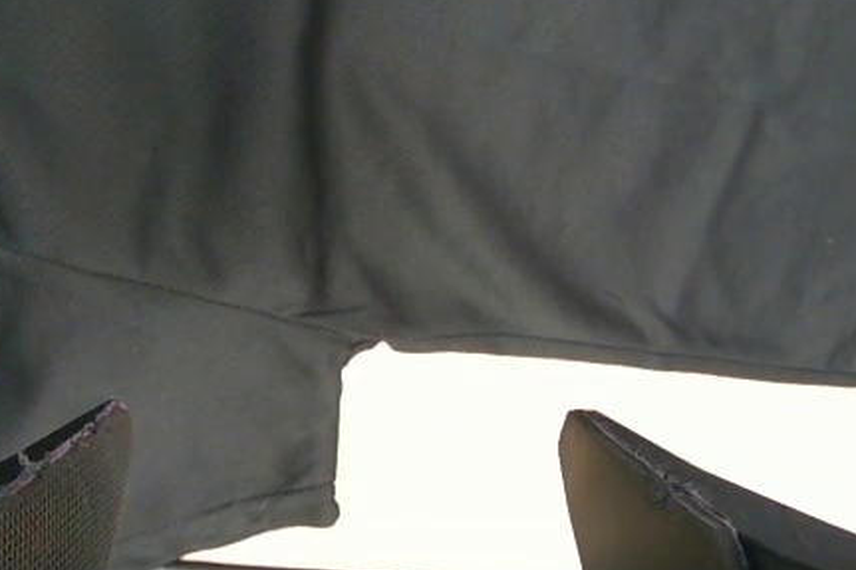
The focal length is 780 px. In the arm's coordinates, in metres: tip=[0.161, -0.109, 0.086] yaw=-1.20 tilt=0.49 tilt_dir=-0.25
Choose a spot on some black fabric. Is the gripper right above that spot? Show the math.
Black fabric: at (161, 128)
Going straight down, the gripper lands at: (273, 273)
Gap right in the image ≈ -0.025 m
Gap up in the image ≈ 0.042 m
Image right, in the arm's axes = (cos(yaw), sin(yaw)) = (cos(-1.20), sin(-1.20)) = (0.362, -0.932)
Image up, in the arm's axes = (-sin(yaw), cos(yaw)) = (0.932, 0.362)
Move = gap right · image right + gap up · image up = -0.025 · (0.362, -0.932) + 0.042 · (0.932, 0.362) = (0.030, 0.039) m
Target = tip + move = (0.161, -0.109) + (0.030, 0.039) = (0.191, -0.070) m
Distance to move = √(0.030² + 0.039²) = 0.049 m
Lined up (within 0.02 m)? 0.049 ≥ 0.02, so no
